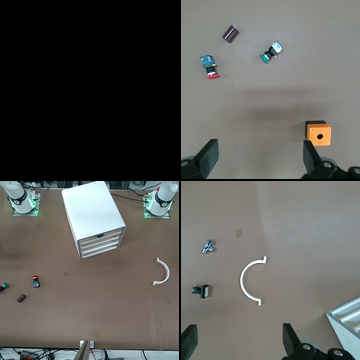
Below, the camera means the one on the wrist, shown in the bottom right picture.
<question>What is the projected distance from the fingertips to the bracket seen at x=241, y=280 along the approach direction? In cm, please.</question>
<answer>40.7 cm</answer>
